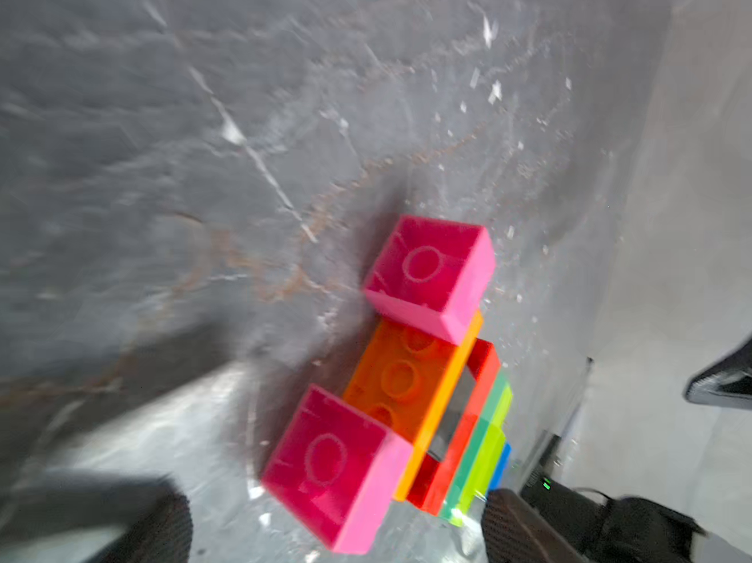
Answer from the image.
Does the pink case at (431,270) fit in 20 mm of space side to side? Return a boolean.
False
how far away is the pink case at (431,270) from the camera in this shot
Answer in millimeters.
118 mm.
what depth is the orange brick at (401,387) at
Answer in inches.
4.9 in.
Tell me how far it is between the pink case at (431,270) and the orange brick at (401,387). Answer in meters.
0.036 m.
